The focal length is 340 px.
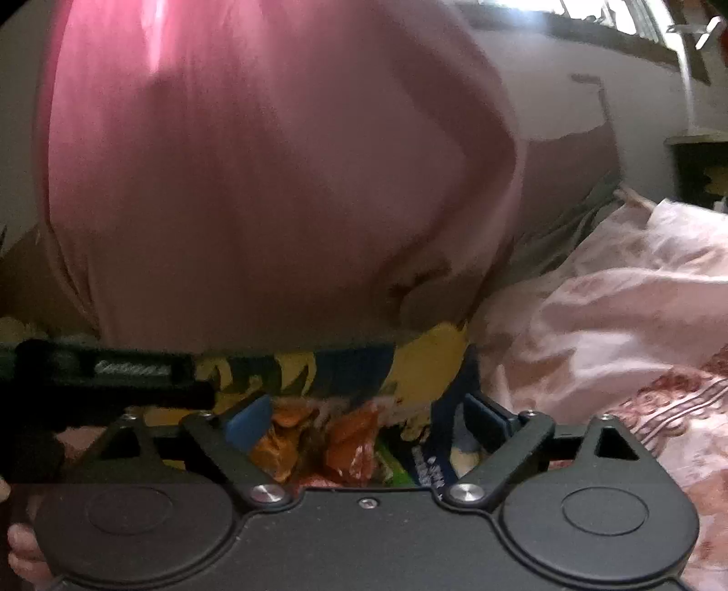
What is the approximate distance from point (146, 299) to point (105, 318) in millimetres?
88

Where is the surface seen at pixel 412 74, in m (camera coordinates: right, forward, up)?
(0.058, 0.360, 0.311)

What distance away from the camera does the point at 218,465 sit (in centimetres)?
6.4

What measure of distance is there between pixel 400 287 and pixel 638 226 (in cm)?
36.1

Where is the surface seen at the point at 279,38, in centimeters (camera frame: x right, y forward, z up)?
(-13.1, 36.7, 40.6)

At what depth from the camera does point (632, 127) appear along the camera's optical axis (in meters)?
0.50

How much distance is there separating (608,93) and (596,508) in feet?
2.73

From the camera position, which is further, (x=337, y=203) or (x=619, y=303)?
(x=337, y=203)

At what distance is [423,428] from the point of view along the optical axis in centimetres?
26.0

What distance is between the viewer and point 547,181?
1.795ft

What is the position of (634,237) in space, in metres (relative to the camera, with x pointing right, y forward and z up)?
(0.336, 0.325, 0.096)

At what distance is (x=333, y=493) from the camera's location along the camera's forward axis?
0.191 feet

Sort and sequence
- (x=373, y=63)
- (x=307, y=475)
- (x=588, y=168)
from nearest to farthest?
(x=307, y=475), (x=373, y=63), (x=588, y=168)

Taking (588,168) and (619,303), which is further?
(588,168)

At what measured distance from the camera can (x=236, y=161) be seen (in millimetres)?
446

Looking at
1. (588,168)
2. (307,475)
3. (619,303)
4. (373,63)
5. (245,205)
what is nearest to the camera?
(307,475)

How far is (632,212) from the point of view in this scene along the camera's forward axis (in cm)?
34.8

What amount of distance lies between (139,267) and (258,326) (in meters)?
0.25

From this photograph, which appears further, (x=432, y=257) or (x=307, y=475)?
(x=432, y=257)

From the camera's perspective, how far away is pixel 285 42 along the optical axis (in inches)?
14.57

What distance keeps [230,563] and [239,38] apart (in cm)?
58.1

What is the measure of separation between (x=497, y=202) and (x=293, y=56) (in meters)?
0.35

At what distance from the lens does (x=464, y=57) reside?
294 millimetres
